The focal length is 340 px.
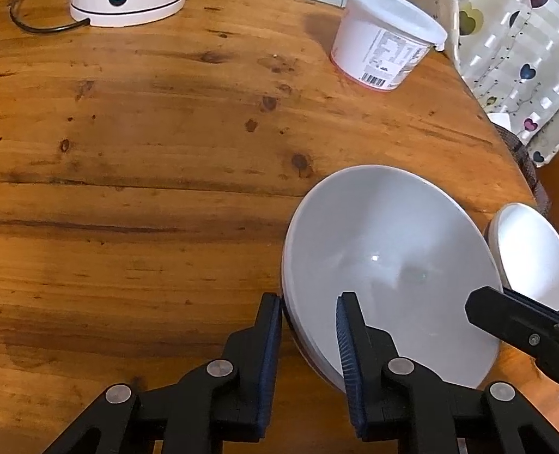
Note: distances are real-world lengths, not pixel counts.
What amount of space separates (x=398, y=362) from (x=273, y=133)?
20.9cm

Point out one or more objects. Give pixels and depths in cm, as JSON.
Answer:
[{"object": "round wooden table", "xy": [90, 180], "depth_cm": 19.0}, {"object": "white bowl", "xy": [536, 256], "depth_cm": 21.6}]

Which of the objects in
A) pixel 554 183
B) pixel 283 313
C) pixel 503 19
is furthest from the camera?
pixel 554 183

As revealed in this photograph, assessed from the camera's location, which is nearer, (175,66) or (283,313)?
(283,313)

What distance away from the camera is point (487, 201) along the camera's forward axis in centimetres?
29.5

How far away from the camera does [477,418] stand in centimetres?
5.9

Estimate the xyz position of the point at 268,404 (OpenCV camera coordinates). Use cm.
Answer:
(-0.3, 4.6, 7.8)

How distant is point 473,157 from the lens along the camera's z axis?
0.331 metres

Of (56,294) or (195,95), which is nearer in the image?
(56,294)

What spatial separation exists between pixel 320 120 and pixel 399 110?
0.110m

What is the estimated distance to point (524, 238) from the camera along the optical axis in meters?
0.215

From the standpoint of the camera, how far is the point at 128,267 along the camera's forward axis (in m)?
0.173

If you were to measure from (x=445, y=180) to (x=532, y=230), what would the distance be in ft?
0.331

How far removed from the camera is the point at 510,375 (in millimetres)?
200

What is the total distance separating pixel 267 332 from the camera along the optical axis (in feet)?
0.320

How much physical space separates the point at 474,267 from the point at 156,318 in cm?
16.8

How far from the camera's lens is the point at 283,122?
0.862 feet

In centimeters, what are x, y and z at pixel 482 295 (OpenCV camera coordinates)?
(9.3, 3.3, 13.2)
